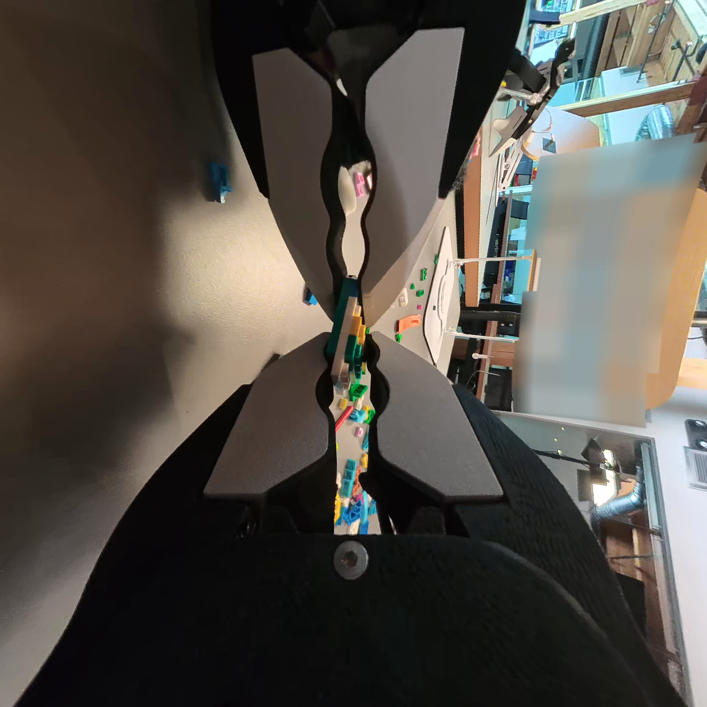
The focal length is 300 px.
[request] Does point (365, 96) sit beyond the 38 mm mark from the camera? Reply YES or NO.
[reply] YES
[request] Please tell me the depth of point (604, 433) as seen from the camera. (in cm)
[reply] 342.8 cm
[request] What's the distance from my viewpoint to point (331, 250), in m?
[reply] 0.115 m
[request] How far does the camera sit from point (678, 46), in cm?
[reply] 440.0 cm
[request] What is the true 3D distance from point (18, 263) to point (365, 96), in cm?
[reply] 10.7 cm
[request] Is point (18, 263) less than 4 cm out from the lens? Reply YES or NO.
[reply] NO
